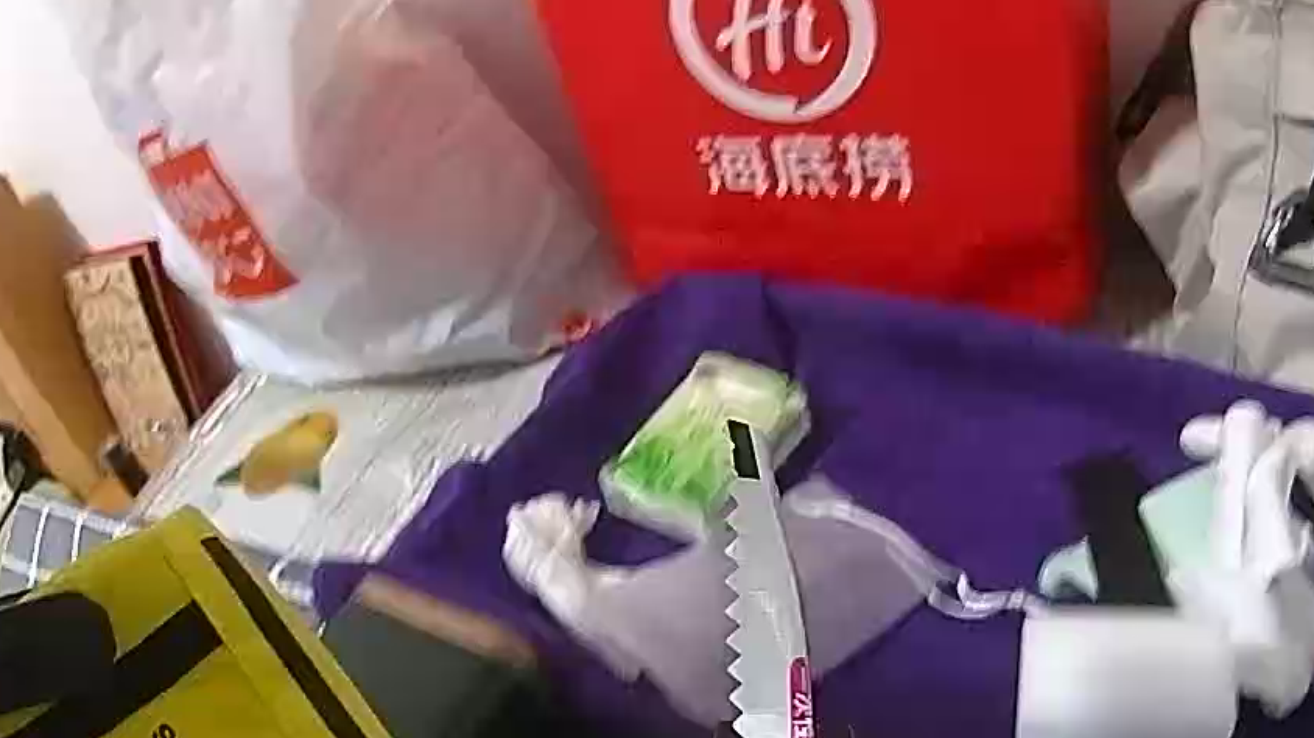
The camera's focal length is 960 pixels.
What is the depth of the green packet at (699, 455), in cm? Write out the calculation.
Actual span ≈ 8.0 cm
Endpoints: (642, 522), (773, 371)
Span in the image = √((773 - 642)² + (522 - 371)²) = 200 px
Depth = focal length · actual span / span in the image = 960 · 8.0 / 200 = 38.4 cm
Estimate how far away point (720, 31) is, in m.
0.349
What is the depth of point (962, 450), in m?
0.374
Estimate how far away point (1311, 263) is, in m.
0.307
